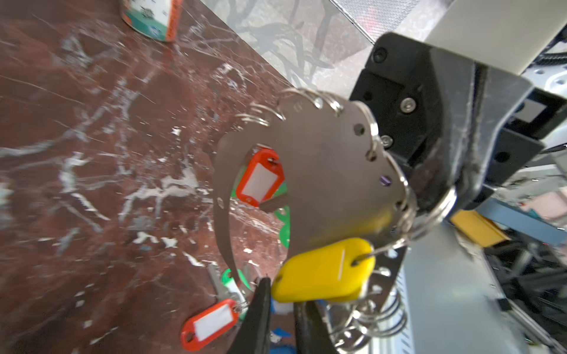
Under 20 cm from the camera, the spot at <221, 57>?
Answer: No.
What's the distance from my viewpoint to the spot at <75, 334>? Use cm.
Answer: 13.5 cm.
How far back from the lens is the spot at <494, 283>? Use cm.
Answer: 59.5 cm.
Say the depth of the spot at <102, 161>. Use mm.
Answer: 200 mm.
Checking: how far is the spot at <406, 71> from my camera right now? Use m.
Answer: 0.114 m.
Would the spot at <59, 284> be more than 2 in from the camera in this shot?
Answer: Yes.
